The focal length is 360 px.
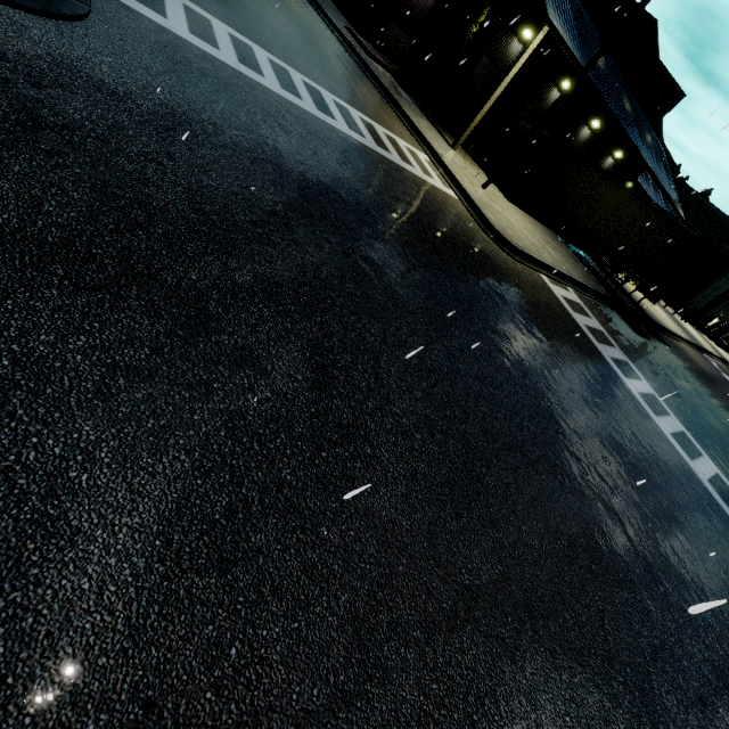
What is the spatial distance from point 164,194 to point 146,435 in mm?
3057

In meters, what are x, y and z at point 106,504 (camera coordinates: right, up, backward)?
(-1.58, -0.86, -2.23)

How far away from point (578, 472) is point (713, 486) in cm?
745

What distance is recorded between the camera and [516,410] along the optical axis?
6035 mm

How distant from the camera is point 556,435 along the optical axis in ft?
20.8

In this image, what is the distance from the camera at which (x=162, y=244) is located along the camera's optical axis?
3740mm

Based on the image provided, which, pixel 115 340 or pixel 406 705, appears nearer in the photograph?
pixel 406 705

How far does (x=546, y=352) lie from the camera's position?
862cm

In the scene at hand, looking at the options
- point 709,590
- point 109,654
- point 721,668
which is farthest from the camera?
point 709,590

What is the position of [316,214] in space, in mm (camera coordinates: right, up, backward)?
(-806, 2495, -6070)

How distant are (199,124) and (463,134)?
15200 mm

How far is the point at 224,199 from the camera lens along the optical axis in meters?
4.83

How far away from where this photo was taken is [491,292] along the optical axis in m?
8.95

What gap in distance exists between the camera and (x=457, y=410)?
5031mm

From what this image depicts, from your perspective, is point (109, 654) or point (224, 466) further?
point (224, 466)

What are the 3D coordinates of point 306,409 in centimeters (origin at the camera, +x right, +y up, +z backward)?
(-56, -44, -355)

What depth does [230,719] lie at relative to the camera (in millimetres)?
1991

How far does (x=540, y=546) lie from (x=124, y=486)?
14.3 ft

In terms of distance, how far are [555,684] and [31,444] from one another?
4602 millimetres

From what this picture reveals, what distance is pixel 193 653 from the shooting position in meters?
2.06

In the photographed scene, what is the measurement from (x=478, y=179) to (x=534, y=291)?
26.4ft

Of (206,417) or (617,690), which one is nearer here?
(206,417)

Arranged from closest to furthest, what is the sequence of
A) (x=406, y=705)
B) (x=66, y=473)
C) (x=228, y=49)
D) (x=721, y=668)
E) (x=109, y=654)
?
(x=109, y=654) → (x=66, y=473) → (x=406, y=705) → (x=721, y=668) → (x=228, y=49)
